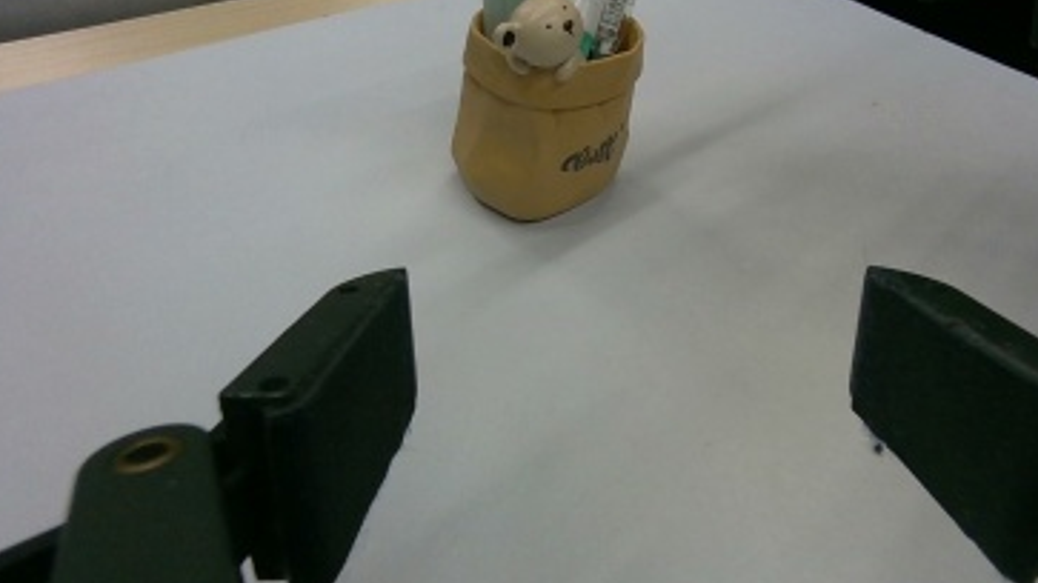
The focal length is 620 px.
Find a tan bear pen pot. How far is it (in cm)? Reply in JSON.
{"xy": [541, 124], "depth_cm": 25.2}
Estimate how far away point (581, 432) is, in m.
0.216
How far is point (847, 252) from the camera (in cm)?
30.4
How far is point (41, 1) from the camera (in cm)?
164.0
